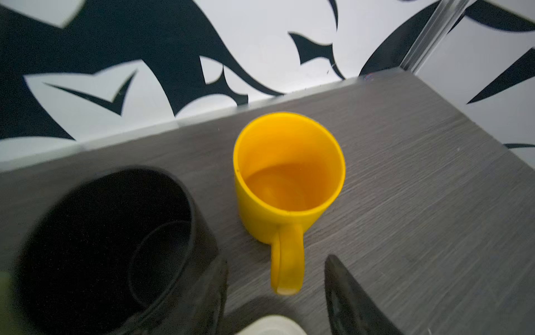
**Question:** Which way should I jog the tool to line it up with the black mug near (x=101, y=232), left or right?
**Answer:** left

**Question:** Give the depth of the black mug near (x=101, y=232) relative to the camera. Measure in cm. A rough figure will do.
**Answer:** 13

